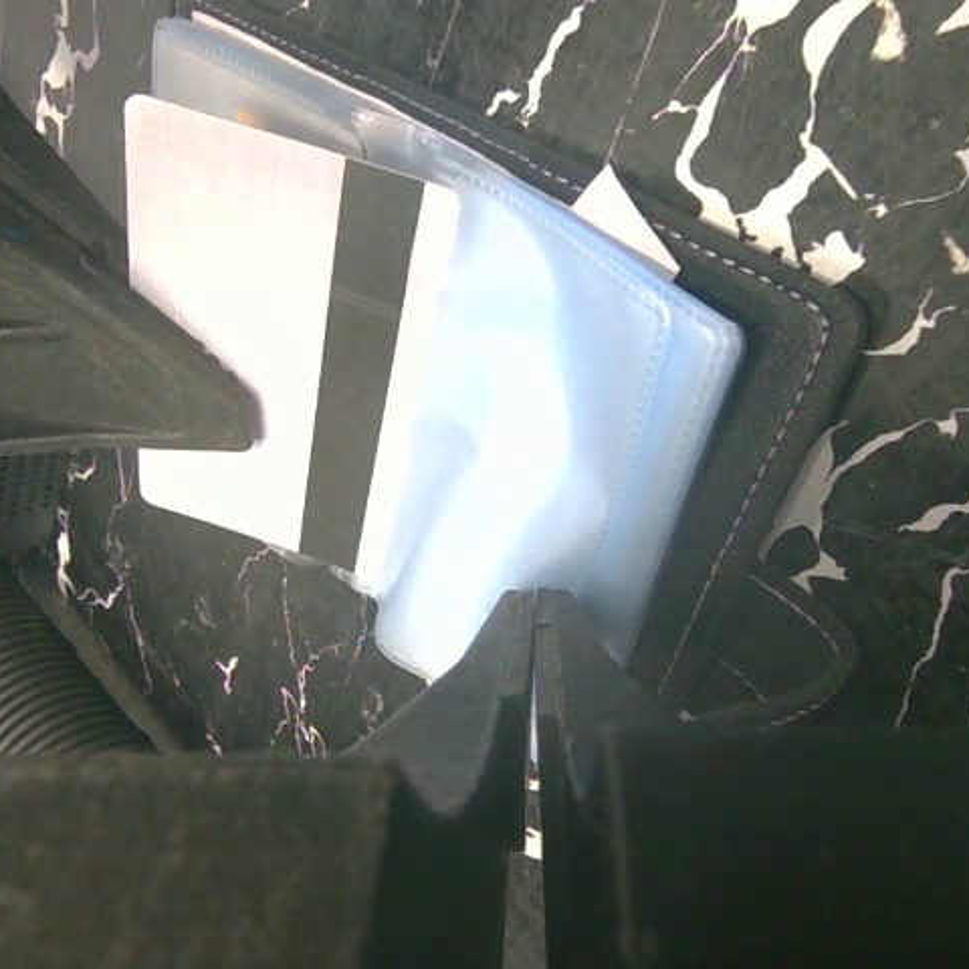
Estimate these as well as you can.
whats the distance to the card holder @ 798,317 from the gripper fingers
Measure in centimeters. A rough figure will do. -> 7 cm.
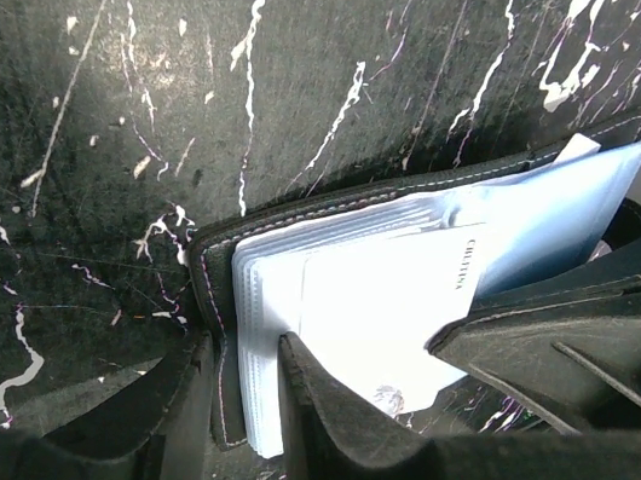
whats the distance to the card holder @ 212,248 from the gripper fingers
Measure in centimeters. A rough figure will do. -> 3 cm.
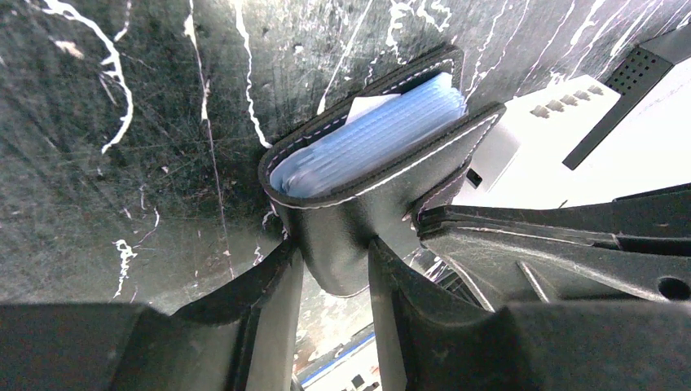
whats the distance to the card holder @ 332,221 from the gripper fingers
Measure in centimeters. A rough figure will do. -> 4 cm.
